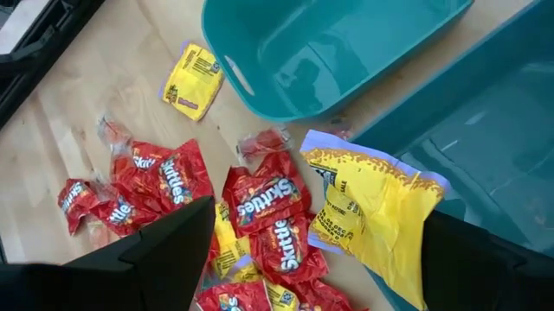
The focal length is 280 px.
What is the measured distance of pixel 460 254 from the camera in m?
0.072

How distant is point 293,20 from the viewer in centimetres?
29.1

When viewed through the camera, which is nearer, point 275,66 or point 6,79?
point 275,66

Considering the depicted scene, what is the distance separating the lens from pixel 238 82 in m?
0.224

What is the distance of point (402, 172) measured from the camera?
0.091 m

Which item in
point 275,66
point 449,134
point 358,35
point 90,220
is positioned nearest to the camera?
point 449,134

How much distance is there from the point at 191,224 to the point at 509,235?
0.744 feet

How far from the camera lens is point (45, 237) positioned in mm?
410

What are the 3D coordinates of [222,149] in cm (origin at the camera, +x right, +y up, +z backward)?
(-6.1, 0.9, -30.8)

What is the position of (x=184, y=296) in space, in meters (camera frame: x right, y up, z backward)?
(-0.027, -0.040, -0.081)

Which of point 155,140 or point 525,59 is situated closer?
point 525,59

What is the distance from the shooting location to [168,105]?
348 millimetres

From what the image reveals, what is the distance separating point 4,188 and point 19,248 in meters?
0.113

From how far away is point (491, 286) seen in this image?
63 mm

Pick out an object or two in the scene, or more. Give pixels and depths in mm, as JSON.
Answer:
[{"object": "yellow packet", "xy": [372, 220], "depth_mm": 93}]

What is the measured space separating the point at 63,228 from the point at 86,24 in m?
0.314

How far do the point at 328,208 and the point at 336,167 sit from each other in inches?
1.10

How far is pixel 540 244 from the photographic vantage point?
7.53 inches
